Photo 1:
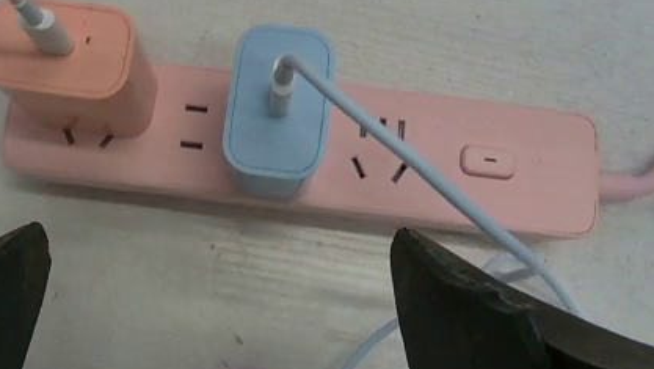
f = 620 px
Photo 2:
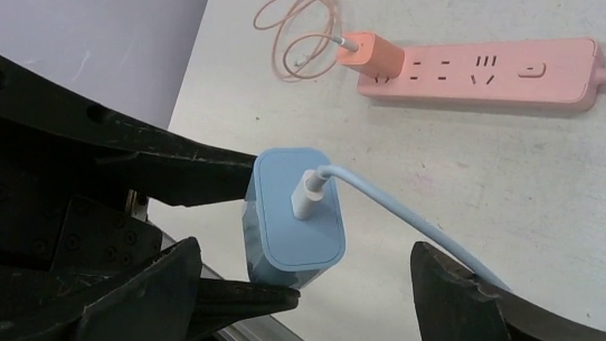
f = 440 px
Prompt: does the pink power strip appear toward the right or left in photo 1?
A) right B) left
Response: A) right

